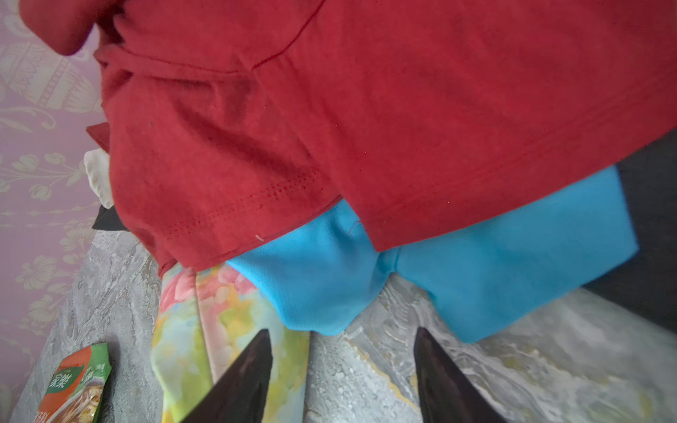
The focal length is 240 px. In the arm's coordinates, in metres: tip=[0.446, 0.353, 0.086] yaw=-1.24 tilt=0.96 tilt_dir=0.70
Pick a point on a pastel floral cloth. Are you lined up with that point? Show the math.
Pastel floral cloth: at (215, 310)
Where the gripper would land if lowered vertically: (386, 330)
Error right in the image ≈ -0.071 m
Error up in the image ≈ 0.011 m
Image right, in the arm's axes = (cos(yaw), sin(yaw)) = (cos(-1.24), sin(-1.24)) = (0.325, -0.946)
Image up, in the arm's axes = (-sin(yaw), cos(yaw)) = (0.946, 0.325)
Move = error right × image right + error up × image up = -0.071 × (0.325, -0.946) + 0.011 × (0.946, 0.325) = (-0.013, 0.071) m
Target = tip + move = (0.446, 0.353) + (-0.013, 0.071) = (0.433, 0.424) m
Length of the move = √((-0.013)² + 0.071²) = 0.072 m
Lined up (within 0.02 m)? 0.072 ≥ 0.02, so no
